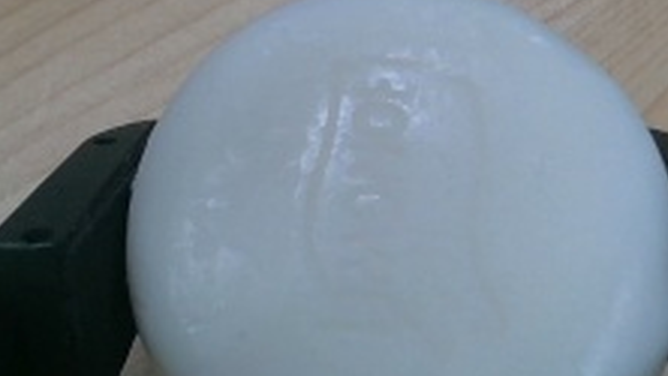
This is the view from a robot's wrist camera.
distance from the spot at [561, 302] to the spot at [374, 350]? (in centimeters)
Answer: 1.9 cm
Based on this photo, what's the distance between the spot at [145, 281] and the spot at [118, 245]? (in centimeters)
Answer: 0.9 cm
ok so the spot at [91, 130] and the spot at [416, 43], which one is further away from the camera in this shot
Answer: the spot at [91, 130]
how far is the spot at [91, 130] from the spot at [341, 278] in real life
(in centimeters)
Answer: 7.7 cm
